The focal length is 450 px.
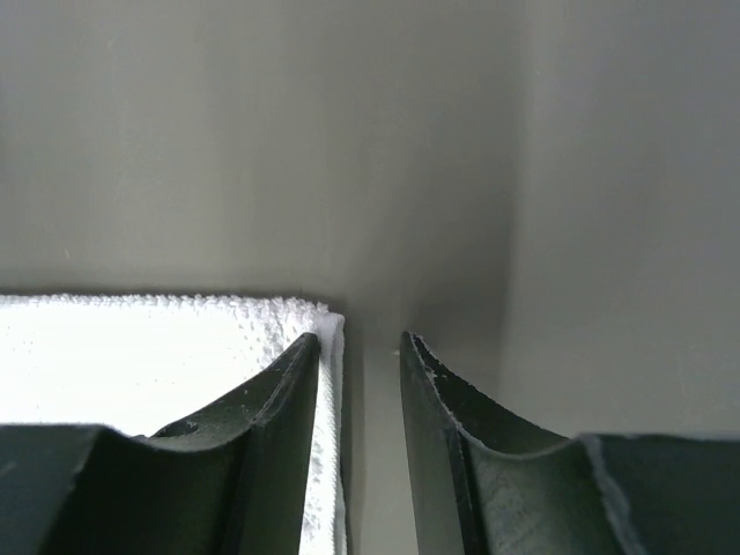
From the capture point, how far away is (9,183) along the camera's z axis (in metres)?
0.19

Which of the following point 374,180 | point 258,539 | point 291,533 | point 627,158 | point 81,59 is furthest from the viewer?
point 81,59

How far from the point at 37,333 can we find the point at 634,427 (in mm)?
237

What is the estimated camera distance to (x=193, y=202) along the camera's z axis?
16.3cm

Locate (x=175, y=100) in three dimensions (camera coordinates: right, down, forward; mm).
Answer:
(-68, -63, 156)

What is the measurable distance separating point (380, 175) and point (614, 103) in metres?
0.07

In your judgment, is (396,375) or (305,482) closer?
(305,482)

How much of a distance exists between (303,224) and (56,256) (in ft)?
0.39

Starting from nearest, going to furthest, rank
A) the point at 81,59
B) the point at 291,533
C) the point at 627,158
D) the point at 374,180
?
the point at 291,533
the point at 627,158
the point at 374,180
the point at 81,59

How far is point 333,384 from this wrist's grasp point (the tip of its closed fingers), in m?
0.02

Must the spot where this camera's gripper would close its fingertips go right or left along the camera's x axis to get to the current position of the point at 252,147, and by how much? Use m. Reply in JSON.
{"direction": "left", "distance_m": 0.036}

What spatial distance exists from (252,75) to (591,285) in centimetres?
12.3

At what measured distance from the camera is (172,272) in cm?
17.3

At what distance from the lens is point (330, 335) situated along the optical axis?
0.15 m

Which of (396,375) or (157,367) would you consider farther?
(157,367)

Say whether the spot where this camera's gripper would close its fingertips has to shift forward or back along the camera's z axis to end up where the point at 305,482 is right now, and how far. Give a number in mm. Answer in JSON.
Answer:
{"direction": "back", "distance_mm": 28}

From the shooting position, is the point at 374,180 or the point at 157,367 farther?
the point at 157,367

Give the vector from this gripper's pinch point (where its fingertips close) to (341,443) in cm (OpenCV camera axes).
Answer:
(-0.7, 4.0, 1.9)

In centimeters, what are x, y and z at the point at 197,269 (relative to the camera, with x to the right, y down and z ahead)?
(-6.5, -0.4, 16.9)

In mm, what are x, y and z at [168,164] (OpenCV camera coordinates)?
(-73, -42, 163)

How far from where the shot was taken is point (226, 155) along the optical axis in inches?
6.11

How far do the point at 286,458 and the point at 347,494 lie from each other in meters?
0.10

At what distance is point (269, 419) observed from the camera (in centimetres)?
7.9

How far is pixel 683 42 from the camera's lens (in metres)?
0.11

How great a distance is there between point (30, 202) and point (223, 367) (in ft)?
0.36

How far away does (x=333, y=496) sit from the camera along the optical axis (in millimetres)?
166

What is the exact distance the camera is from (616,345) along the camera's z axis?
13.1 cm
